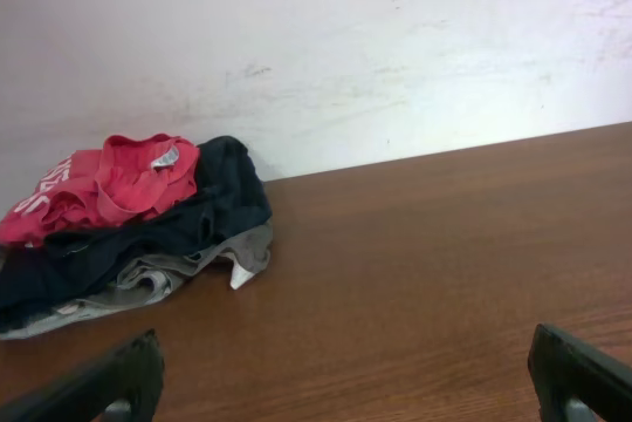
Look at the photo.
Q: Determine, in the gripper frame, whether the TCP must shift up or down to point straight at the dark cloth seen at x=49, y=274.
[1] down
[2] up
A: [1]
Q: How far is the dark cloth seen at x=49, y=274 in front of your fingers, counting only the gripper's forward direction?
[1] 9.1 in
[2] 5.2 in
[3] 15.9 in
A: [1]
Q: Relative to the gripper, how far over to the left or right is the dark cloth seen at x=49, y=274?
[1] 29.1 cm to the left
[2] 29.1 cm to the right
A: [1]
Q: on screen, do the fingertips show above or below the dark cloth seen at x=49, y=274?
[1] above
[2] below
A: [2]
